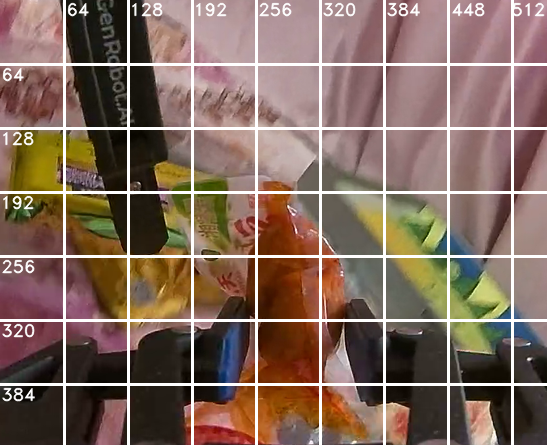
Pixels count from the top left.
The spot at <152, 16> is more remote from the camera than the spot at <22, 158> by 0.34 m.
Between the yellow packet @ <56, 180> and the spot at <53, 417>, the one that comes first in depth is the spot at <53, 417>.
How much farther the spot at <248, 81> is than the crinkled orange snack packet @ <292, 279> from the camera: 0.45 m.
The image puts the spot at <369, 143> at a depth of 0.63 m.
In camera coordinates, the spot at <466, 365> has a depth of 0.09 m.
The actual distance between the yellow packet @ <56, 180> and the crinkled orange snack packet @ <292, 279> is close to 0.10 m.
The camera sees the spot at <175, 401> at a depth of 0.07 m.
